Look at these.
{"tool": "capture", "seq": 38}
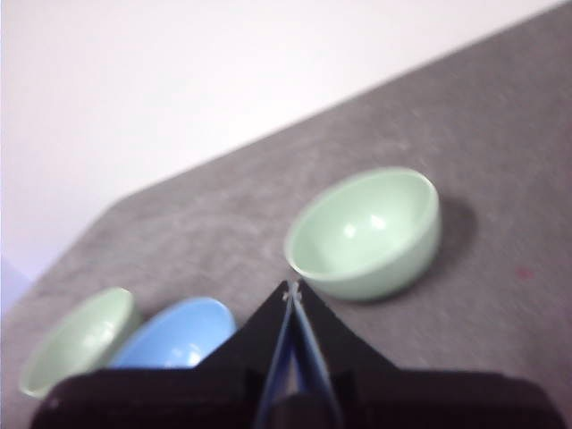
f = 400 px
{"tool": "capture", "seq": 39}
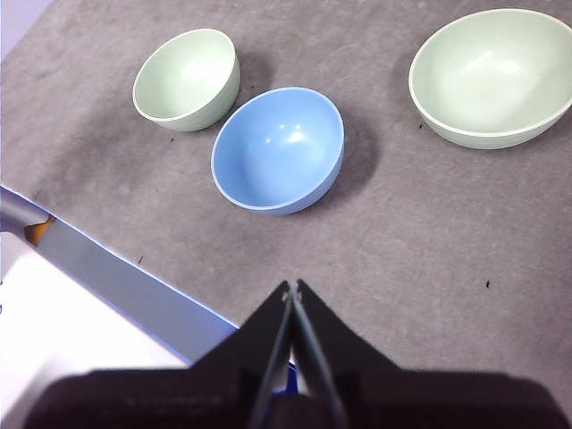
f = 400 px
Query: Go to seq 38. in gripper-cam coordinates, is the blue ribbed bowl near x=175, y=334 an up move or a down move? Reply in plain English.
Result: Shift down.
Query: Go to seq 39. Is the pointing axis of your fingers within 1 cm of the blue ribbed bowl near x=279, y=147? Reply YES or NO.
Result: NO
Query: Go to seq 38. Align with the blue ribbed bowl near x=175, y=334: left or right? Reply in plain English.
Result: Left, as far as I can tell.
